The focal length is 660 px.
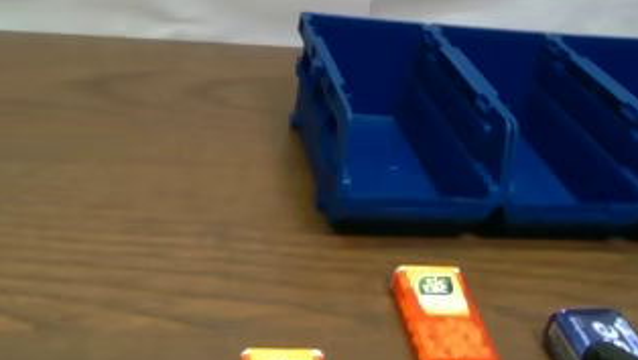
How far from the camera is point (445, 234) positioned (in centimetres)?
42.5

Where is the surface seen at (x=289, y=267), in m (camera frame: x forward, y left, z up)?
(0.375, 0.018, -0.049)

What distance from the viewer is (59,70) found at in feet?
1.69

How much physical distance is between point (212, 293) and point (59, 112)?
207 millimetres

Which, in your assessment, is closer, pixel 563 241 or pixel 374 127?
pixel 563 241

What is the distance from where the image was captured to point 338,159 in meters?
0.38

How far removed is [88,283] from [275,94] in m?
0.26

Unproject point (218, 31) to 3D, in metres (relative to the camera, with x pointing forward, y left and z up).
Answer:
(0.602, 0.094, 0.139)

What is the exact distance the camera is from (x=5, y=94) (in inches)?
18.55

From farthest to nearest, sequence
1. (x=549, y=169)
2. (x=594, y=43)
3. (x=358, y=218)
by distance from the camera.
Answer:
(x=594, y=43)
(x=549, y=169)
(x=358, y=218)

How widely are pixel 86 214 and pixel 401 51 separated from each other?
0.864 ft

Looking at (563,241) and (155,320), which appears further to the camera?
(563,241)

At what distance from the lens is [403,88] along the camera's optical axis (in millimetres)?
517

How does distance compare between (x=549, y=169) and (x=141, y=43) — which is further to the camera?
(x=141, y=43)

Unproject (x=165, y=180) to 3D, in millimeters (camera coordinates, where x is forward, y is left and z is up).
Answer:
(420, 100, 0)

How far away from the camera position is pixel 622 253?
1.453 ft

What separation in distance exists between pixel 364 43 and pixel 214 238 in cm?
20.2

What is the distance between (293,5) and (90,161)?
26.5 cm

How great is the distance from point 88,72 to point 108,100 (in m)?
0.05

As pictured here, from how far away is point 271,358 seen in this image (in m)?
0.30

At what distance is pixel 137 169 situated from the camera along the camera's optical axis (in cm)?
42.3

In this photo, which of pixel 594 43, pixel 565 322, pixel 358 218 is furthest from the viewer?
pixel 594 43

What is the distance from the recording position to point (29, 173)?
40.0 centimetres
